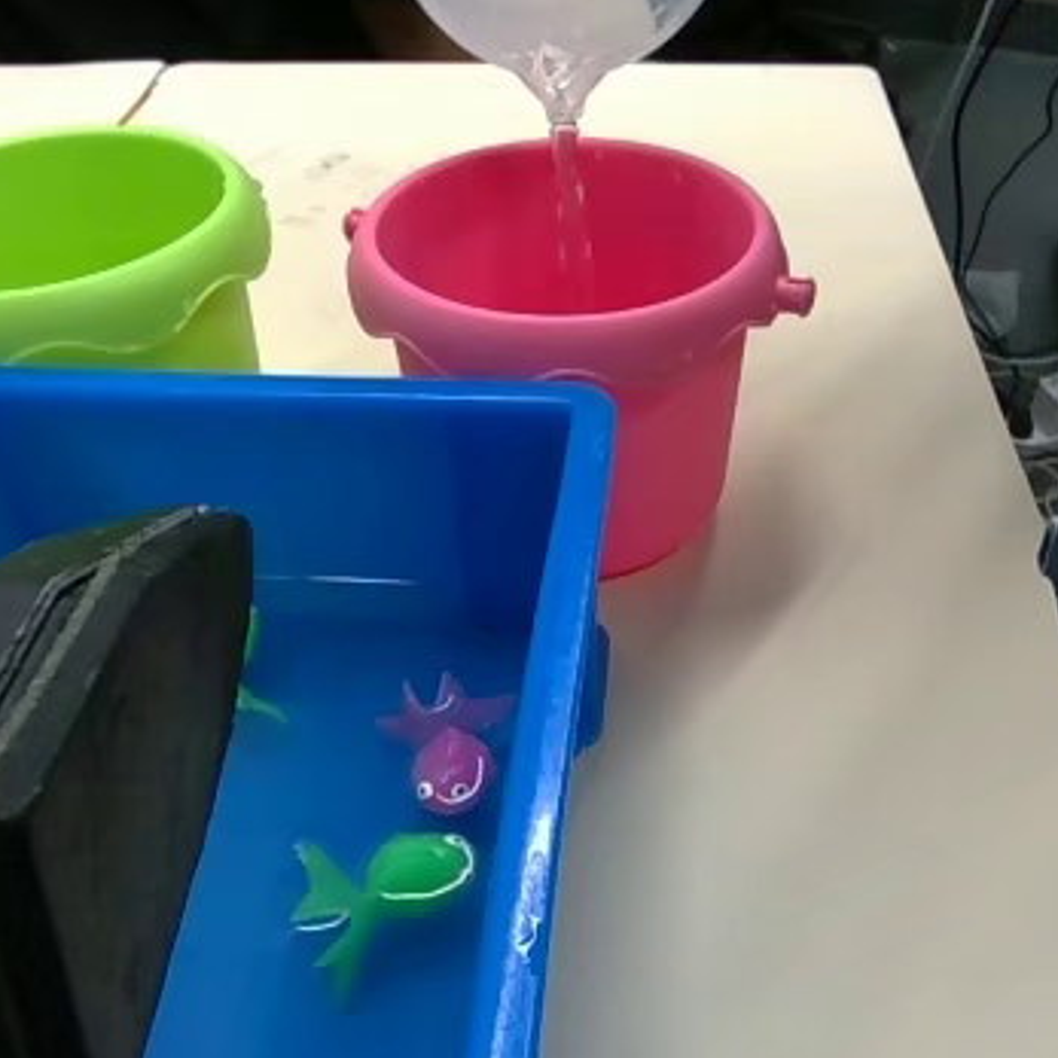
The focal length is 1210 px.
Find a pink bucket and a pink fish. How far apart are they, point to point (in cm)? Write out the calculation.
Pink bucket: at (650, 339), depth ≈ 29.0 cm
Pink fish: at (455, 766), depth ≈ 27.5 cm
Offset in the image plane ≈ 11.0 cm
Depth offset = 29.0 - 27.5 = 1.5 cm
Straight-line distance = √(offset in the image plane² + depth offset²) = √(11.0² + 1.5²) = 11.1 cm
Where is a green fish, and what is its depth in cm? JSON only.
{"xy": [416, 873], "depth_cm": 25.2}
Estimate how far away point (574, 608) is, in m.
0.227
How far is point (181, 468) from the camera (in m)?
0.294
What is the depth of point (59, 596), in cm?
7.2
